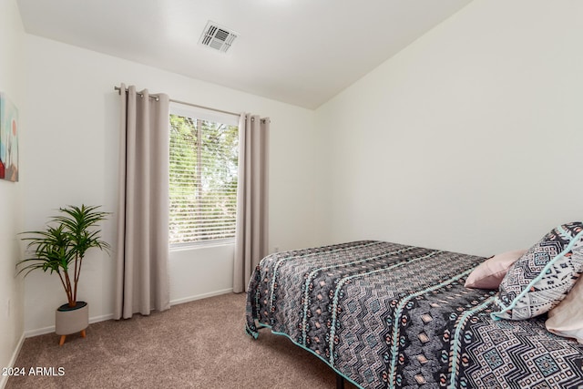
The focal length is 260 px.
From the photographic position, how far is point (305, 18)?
224 centimetres

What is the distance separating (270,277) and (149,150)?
179 cm

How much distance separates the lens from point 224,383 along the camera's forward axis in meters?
1.65

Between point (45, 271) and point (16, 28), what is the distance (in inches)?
75.8

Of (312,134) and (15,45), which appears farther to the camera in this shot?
(312,134)

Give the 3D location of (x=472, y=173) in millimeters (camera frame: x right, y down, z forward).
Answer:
(1508, -175, 2203)

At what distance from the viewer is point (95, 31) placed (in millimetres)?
2283

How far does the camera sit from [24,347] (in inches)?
81.0

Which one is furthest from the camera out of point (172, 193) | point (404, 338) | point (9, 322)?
point (172, 193)

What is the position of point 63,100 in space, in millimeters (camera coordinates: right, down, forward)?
(-2073, -852, 2400)

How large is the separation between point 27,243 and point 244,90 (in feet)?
8.79

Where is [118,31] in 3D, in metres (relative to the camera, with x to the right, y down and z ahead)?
(-1.50, -1.42, 2.30)

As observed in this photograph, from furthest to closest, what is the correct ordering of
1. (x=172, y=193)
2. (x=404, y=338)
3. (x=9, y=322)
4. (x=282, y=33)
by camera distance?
1. (x=172, y=193)
2. (x=282, y=33)
3. (x=9, y=322)
4. (x=404, y=338)

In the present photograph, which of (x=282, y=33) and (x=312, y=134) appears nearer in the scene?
(x=282, y=33)

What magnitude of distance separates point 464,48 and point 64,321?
396cm

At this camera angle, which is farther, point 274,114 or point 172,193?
point 274,114

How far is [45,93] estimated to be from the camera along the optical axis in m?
2.33

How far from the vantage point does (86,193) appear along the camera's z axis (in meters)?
2.49

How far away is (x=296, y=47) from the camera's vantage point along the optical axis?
104 inches

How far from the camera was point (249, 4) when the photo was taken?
206cm

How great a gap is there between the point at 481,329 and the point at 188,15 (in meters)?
2.76

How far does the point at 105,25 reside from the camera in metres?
2.22

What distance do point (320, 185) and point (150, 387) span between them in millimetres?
2948
